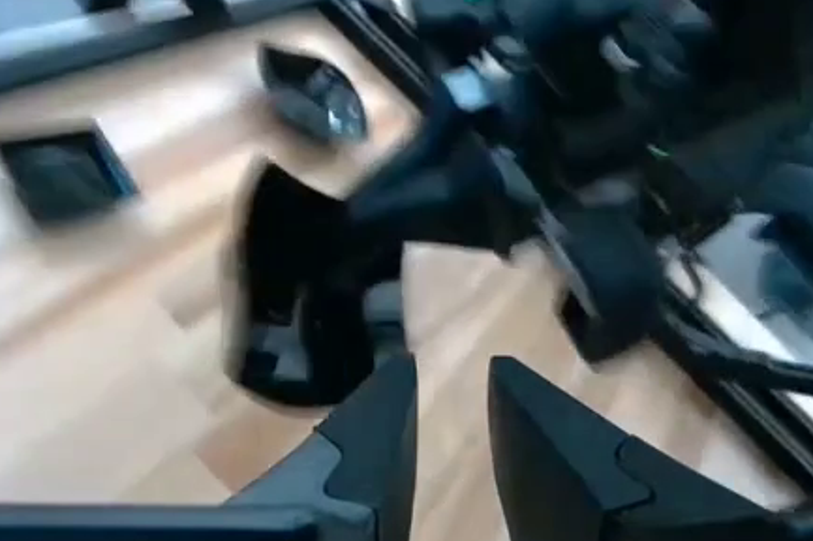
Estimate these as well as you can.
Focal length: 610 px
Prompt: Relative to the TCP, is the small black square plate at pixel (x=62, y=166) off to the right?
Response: no

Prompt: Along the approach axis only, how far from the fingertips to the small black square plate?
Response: 262 millimetres

